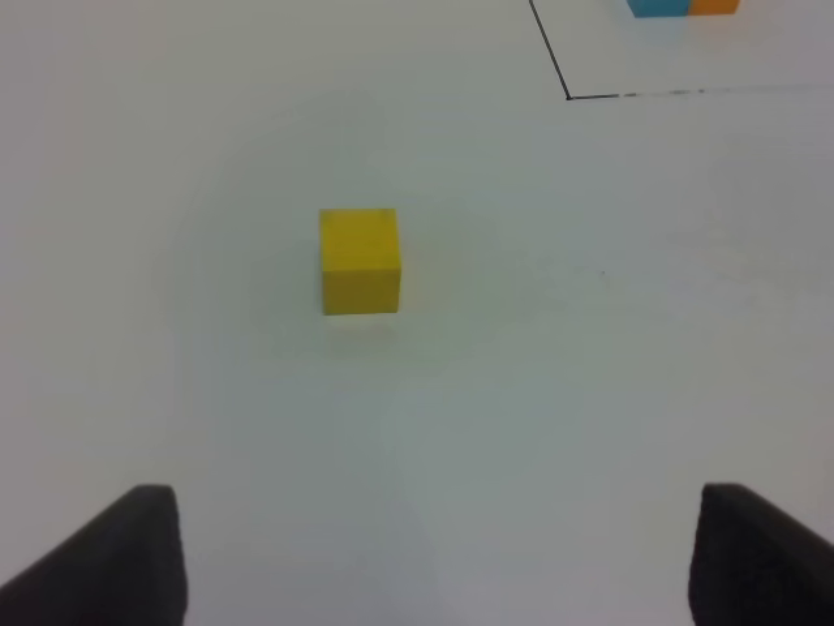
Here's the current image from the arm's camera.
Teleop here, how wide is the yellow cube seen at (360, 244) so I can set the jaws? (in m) 0.037 m
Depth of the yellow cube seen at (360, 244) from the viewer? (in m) 0.385 m
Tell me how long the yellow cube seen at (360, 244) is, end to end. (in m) 0.053 m
